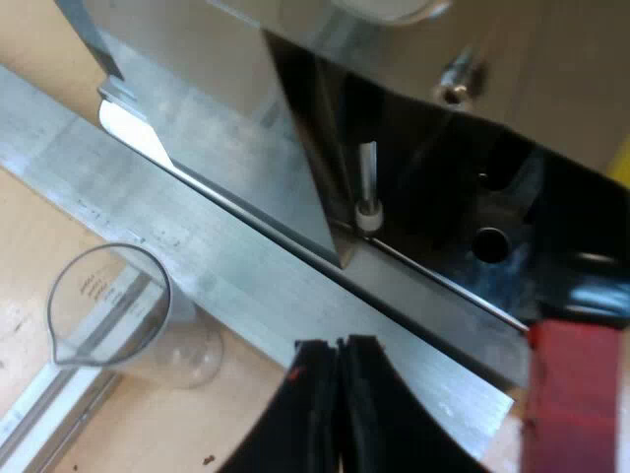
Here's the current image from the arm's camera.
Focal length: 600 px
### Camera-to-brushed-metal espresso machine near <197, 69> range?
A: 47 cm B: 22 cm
B

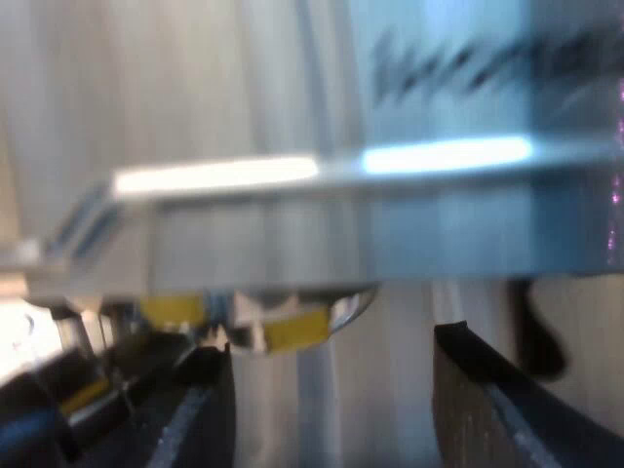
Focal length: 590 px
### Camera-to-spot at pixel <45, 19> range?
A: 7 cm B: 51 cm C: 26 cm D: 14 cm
A

